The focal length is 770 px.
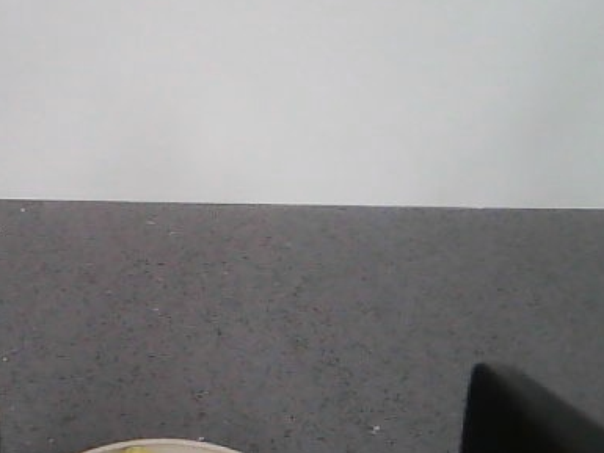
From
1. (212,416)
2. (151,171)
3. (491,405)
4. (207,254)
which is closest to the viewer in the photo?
(491,405)

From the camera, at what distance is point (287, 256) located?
2.056ft

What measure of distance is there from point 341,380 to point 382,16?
0.962 ft

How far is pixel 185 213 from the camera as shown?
665 millimetres

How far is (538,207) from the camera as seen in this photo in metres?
0.744

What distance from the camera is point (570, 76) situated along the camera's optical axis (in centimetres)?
67.8

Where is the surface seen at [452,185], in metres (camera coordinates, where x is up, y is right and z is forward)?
(0.037, 0.135, 0.722)

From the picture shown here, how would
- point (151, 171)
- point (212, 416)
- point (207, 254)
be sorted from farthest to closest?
point (151, 171), point (207, 254), point (212, 416)

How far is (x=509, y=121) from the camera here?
2.276ft

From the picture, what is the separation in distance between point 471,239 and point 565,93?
5.80 inches

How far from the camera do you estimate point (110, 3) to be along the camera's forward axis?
0.587 m

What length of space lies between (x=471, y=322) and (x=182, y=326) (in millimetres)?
210

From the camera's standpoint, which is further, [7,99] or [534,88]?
[534,88]

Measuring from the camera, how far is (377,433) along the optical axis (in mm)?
473

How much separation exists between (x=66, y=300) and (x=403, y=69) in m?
0.330

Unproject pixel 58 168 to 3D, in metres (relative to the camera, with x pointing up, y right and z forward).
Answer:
(0.050, -0.211, 0.657)

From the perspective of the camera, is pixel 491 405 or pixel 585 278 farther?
pixel 585 278

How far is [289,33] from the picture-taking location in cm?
62.1

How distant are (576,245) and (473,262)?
0.348 feet

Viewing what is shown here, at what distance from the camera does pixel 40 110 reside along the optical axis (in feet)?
2.051

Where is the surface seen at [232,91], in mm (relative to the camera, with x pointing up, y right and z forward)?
(112, -58, 642)

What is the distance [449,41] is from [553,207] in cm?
20.2

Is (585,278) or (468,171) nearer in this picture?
(585,278)
